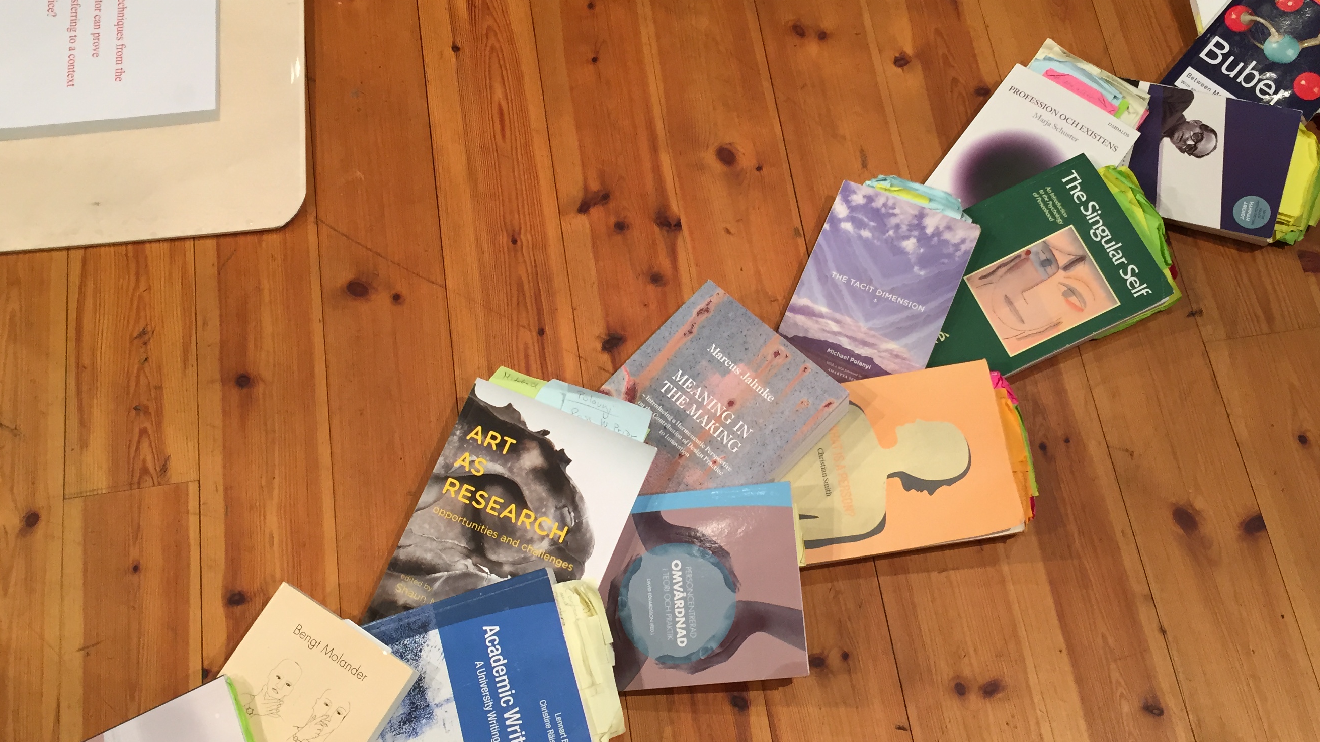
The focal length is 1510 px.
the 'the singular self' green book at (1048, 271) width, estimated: 13.5 centimeters
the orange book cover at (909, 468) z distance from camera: 113.0 centimeters
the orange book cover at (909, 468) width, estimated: 13.9 centimeters
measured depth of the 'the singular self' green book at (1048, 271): 118.3 centimeters
